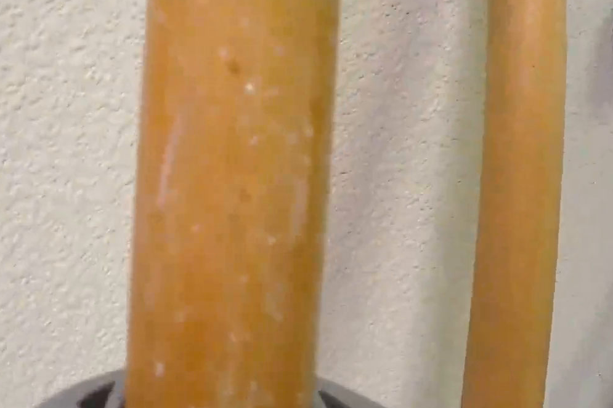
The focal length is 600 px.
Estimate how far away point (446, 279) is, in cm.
32.9
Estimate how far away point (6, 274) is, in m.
0.22
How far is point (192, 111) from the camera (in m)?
0.08
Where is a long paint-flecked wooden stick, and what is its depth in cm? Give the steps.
Pixel: (527, 48)
Opposite edges: (486, 70), (565, 73)
Size in pixels = √((565 − 486)² + (73 − 70)²) = 79 px
Real size ≈ 2.9 cm
Distance = focal length × real size ÷ size in pixels = 600 × 2.9 ÷ 79 = 22.0 cm
